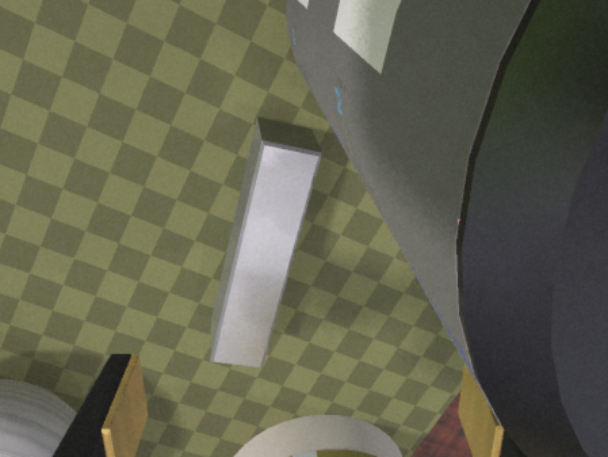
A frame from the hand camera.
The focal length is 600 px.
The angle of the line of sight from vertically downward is 27°.
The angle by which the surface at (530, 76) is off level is 45°.
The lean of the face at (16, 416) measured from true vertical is 0°.
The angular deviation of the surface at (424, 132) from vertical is 0°.
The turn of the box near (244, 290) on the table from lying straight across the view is 76°.
